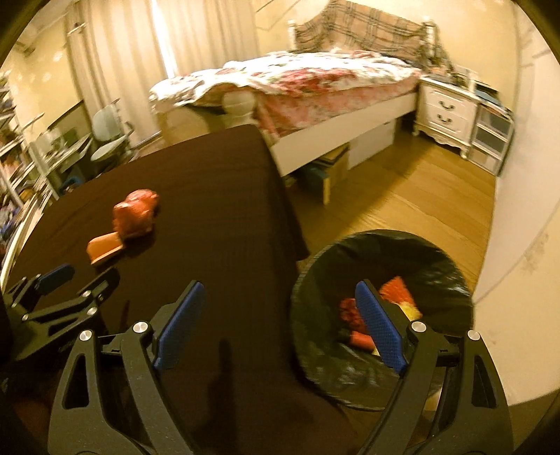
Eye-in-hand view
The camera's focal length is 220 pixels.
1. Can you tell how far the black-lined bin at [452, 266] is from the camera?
9.9 in
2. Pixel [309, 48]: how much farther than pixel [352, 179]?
32.4 in
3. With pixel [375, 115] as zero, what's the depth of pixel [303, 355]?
-32.0 in
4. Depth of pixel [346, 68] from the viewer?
30.0 in
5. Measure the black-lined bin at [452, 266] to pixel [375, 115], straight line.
42.7 in
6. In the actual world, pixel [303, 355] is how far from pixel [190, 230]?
7.4 in
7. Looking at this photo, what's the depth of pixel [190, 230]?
7.9 in
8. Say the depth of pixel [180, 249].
7.3 in
